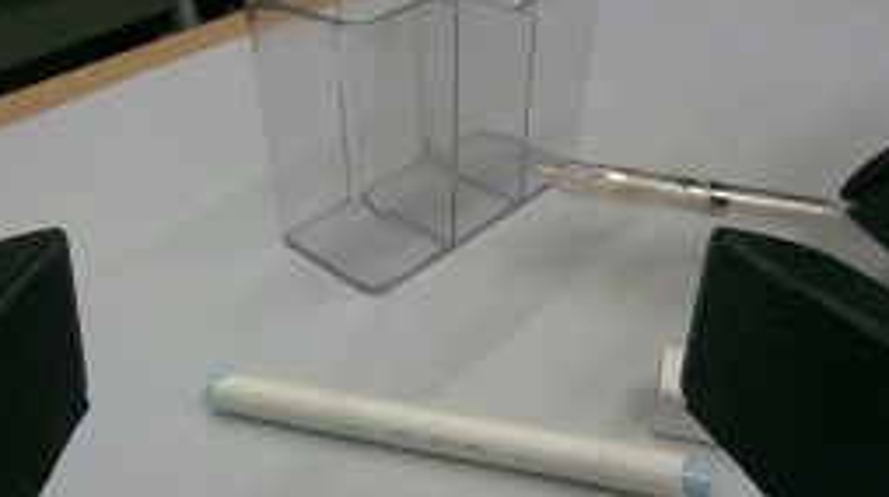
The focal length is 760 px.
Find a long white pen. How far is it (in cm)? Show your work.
Location: (638, 470)
Opposite edges: (207, 385), (709, 482)
Span in pixels = sqrt((709 - 207)**2 + (482 - 385)**2) = 511 px
Physical span ~ 14.6 cm
Distance = focal length * physical span / span in pixels = 760 * 14.6 / 511 = 21.7 cm
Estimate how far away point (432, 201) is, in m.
0.279
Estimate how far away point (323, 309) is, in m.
0.282
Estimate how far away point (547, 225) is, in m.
0.309
